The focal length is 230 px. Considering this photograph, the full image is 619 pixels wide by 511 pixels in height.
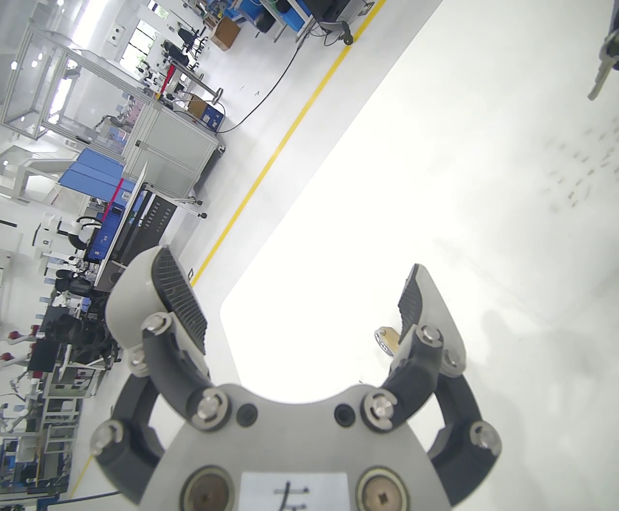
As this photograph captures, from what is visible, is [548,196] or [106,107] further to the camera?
[106,107]

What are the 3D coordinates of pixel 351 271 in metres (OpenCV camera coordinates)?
(0.081, 0.025, 0.366)

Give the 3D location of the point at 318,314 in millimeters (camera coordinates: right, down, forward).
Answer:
(30, 98, 385)

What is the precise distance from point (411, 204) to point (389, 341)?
192 mm

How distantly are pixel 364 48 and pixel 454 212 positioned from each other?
203.3 cm

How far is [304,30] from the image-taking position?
2419mm

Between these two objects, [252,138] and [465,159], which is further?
[252,138]

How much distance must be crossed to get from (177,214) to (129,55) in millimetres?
4767

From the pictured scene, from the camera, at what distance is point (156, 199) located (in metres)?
2.602

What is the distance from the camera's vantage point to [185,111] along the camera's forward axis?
10.005ft

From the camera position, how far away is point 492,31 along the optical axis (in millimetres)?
305

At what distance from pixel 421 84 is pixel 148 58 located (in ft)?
24.960

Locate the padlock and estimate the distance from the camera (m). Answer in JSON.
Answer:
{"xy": [387, 339], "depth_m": 0.272}

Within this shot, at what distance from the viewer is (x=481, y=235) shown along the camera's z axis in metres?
0.263

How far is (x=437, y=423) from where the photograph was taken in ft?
0.802

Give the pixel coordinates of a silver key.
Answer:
(600, 76)

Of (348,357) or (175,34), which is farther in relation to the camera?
(175,34)

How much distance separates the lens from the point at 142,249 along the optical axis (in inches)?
113.59

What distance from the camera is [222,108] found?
11.778 ft
